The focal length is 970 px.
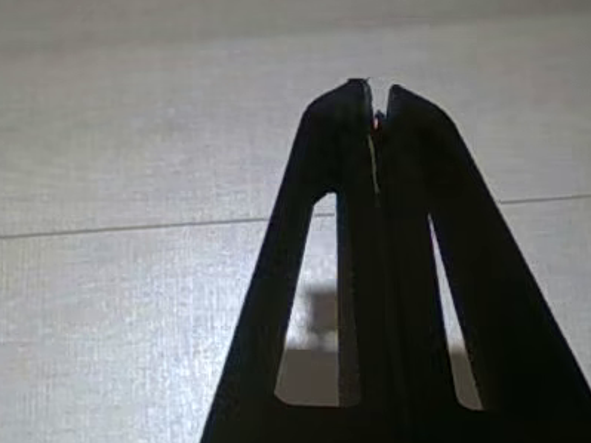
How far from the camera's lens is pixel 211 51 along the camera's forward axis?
2.138 ft

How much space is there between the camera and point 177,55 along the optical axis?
652 mm

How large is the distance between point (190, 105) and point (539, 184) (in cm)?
23.9

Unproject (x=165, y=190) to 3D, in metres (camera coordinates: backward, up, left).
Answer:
(-0.641, 0.022, 0.086)

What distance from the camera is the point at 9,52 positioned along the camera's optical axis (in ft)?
2.143

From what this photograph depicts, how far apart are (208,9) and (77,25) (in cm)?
9.0

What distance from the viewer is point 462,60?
25.59 inches

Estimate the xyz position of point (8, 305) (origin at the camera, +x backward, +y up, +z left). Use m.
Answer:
(-0.633, -0.053, 0.187)

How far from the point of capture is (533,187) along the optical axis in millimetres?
640

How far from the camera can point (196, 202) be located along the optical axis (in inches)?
25.19

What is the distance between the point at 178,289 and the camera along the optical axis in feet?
2.077

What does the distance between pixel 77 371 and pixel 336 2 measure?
0.300 meters

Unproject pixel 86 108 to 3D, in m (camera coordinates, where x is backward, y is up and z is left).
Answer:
(-0.648, 0.078, 0.141)

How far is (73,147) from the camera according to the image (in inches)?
25.40

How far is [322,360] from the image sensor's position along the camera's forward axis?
63.4 centimetres
